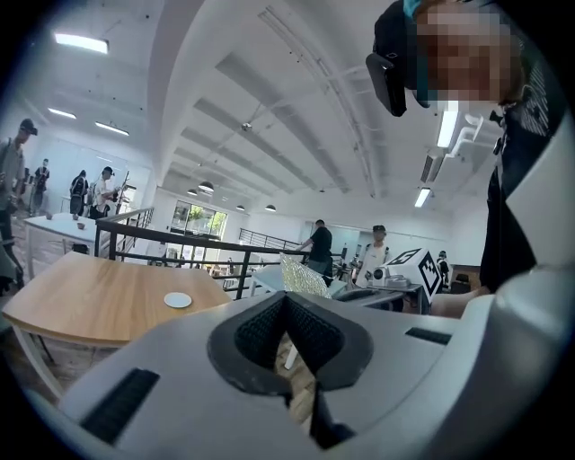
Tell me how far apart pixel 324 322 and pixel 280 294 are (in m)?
0.045

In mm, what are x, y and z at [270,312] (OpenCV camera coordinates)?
(-10, 59, 84)

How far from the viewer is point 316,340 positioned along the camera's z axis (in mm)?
66

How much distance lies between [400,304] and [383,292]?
0.029 m

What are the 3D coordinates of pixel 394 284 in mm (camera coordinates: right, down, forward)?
(151, 79, 150)

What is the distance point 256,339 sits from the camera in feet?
0.220

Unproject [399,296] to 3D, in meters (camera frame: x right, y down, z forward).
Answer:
(0.140, 0.086, 0.127)

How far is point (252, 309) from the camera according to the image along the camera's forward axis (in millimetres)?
79

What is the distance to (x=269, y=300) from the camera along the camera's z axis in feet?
0.305

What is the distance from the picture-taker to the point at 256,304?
3.41 inches

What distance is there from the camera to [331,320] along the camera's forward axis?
6.2 centimetres

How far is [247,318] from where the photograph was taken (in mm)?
67

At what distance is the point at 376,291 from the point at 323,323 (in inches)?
6.28

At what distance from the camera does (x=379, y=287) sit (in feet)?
0.576

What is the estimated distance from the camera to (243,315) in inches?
2.73
